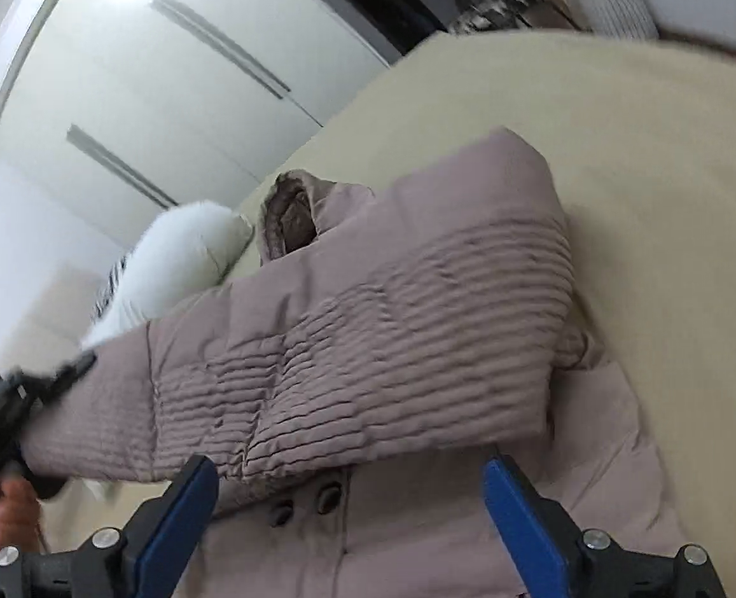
### does point column 362, row 38 exceed 100 cm in distance from the camera
Yep.

### Give the depth of the mauve padded coat at column 411, row 579 relative to the camera. (in cm) No need to be exact. Reply in plain English.
Its depth is about 16 cm.

### is point column 494, row 123 closer than 19 cm to the camera
Nope.

### At which pixel can you see a white pillow, and how far away, in cm?
column 175, row 255, 89 cm

